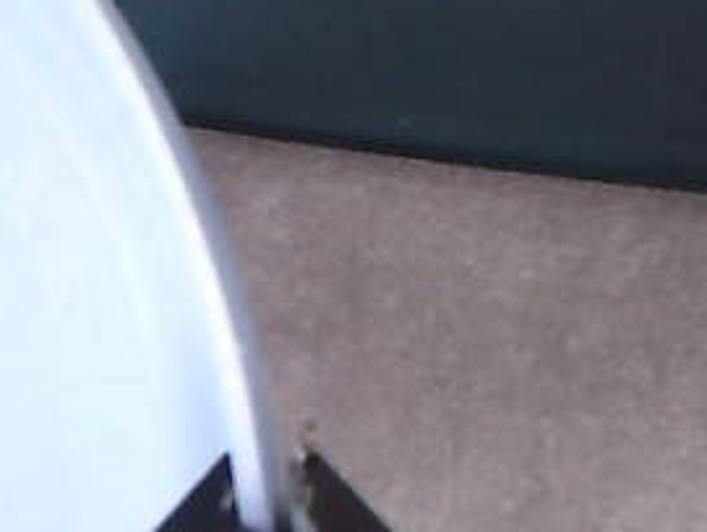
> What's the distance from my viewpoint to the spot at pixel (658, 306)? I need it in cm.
That's 33.3 centimeters.
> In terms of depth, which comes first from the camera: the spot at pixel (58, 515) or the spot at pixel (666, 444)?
The spot at pixel (58, 515) is nearer.
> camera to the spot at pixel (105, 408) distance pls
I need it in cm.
15.3 centimeters from the camera.
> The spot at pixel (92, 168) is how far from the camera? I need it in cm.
Around 14.5 centimeters.
